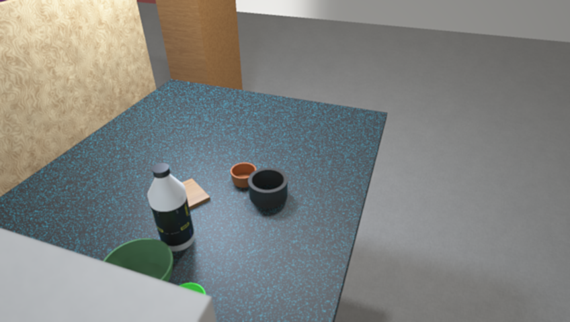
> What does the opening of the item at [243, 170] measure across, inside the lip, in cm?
5.8
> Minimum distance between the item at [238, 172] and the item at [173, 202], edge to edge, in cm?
16.4
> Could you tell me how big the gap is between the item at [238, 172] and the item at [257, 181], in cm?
0.8
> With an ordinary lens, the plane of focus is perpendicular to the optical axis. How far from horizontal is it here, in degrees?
54
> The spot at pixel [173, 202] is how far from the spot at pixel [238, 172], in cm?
28.9
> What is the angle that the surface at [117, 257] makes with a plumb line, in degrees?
14
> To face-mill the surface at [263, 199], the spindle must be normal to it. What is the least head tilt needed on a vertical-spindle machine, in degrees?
90
